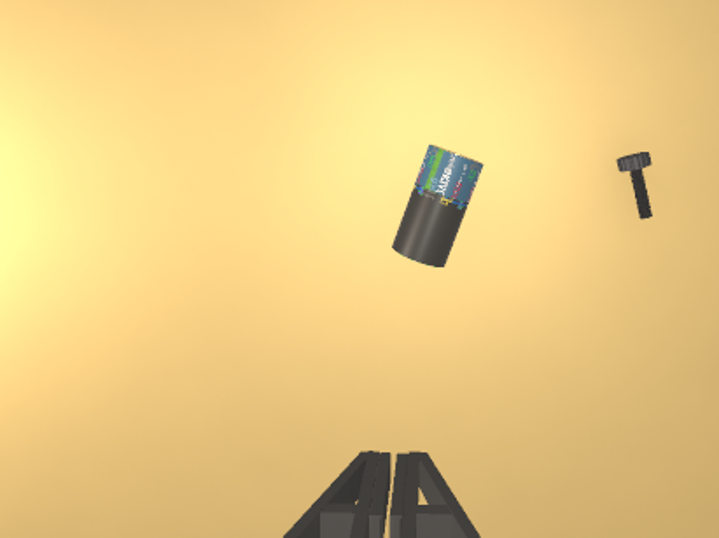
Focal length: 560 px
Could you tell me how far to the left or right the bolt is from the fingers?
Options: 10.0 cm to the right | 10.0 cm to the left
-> 10.0 cm to the right
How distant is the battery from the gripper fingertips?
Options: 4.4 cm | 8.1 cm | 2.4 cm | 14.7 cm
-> 14.7 cm
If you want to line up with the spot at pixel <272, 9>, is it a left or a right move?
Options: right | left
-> left
